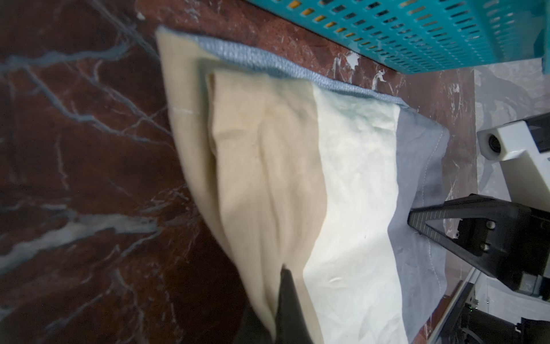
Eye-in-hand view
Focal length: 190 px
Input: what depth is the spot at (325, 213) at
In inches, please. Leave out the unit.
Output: 4.6
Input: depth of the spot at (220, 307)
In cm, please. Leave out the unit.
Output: 10.0
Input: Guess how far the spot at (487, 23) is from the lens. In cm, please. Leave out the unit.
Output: 12.4
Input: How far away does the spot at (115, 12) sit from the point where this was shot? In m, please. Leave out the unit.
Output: 0.077
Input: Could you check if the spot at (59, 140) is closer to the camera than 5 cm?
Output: no
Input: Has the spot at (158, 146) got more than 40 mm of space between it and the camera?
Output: yes
